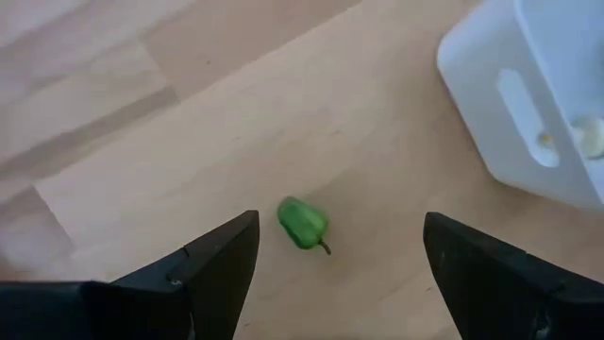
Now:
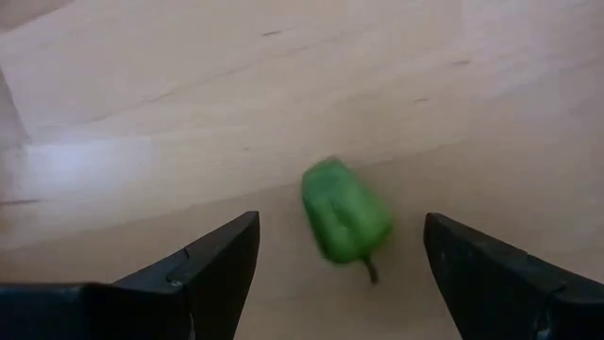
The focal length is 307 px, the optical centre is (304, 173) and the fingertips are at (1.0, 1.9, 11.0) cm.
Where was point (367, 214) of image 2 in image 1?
[315, 218]
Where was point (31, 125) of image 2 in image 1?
[75, 237]
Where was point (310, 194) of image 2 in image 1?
[285, 218]
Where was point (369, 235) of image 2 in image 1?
[319, 229]
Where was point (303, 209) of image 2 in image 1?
[282, 227]
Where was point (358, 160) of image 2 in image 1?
[302, 192]
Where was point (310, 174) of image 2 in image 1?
[280, 208]
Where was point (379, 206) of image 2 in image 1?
[320, 212]
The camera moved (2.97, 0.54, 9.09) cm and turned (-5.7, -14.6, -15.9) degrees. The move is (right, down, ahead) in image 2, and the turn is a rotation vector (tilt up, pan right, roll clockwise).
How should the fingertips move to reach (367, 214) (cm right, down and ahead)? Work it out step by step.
Same point in image 1: (315, 218)
Lens distortion: small
Without the rotation = (315, 218) rotated by (5.7, 14.6, 15.9) degrees = (385, 201)
Disparity in x = 385 - 367 = 18 px
Pixels from centre = 385 - 304 = 81 px
Depth = (focal length * move right - pixels from centre * move ahead) / disparity = (307 * 2.97 - 81 * 9.09) / 18 = (911.79 - 736.29) / 18 = 175.5 / 18 = 9.8 cm
Right of the camera = (x - centre x) * depth / focal length = (367 - 304) * 9.8 / 307 = 2.0 cm
Down from the camera = (y - centre y) * depth / focal length = (214 - 173) * 9.8 / 307 = 1.3 cm
Offset = (right, down, depth) - fingertips = (2.0, 1.3, 9.8) - (1.0, 1.9, 11.0) = (1.0, -0.6, -1.2) cm
Between the fingers? yes
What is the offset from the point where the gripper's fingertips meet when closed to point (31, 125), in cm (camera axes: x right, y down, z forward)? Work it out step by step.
Same point in image 1: (75, 237)
Lens distortion: small
Without the rotation = (75, 237) rotated by (5.7, 14.6, 15.9) degrees = (176, 154)
Disparity in x = 176 - 31 = 145 px
Pixels from centre = 176 - 304 = -128 px
Depth = (focal length * move right - pixels from centre * move ahead) / disparity = (307 * 2.97 - (-128) * 9.09) / 145 = (911.79 - (-1163.52)) / 145 = 2075.31 / 145 = 14.3 cm
Right of the camera ≈ -12.9 cm
Down from the camera ≈ -2.3 cm
Offset = (right, down, depth) - fingertips = (-12.9, -2.3, 14.3) - (1.0, 1.9, 11.0) = (-13.9, -4.2, 3.3) cm
Between the fingers? no
